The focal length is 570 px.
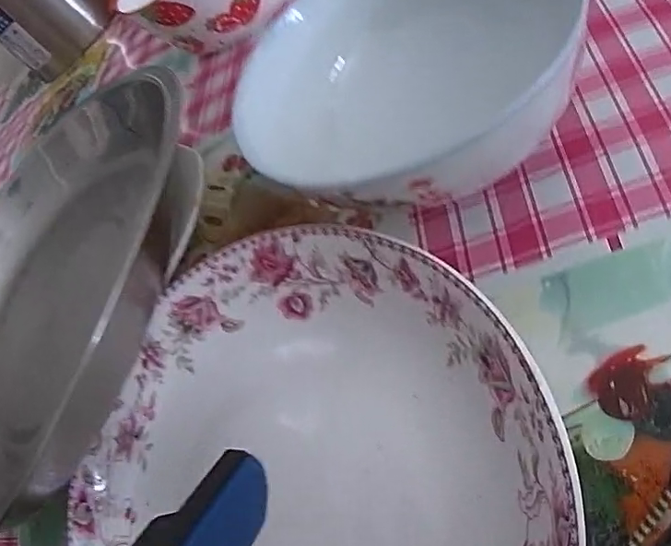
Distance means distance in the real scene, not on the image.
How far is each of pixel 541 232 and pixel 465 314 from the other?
0.154 feet

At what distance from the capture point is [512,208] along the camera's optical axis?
0.173m

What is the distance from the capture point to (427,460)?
0.487ft

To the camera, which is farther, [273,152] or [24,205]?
[24,205]

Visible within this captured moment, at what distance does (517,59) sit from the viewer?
0.520ft

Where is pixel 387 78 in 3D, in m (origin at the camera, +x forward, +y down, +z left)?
(0.193, -0.069, -0.016)

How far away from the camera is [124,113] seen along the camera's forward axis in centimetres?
25.6

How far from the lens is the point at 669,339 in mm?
129

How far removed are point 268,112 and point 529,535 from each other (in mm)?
150

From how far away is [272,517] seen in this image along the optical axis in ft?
0.551

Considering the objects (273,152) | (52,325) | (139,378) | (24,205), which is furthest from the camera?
(24,205)

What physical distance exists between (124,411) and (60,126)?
0.575 feet

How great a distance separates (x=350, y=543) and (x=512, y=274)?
0.306 feet

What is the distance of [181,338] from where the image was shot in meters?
0.198

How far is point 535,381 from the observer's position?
0.114m

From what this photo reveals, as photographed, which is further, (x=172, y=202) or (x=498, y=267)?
(x=172, y=202)

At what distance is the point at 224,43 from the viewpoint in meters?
0.311

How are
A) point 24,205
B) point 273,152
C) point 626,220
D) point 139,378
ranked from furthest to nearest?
point 24,205 → point 139,378 → point 273,152 → point 626,220

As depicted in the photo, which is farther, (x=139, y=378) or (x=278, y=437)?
(x=139, y=378)

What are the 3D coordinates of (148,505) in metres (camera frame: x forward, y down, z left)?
(0.191, 0.083, 0.074)

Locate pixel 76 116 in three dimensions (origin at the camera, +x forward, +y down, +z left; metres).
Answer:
(0.279, -0.083, 0.145)

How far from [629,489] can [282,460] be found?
0.344ft

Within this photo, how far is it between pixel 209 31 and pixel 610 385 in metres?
0.276
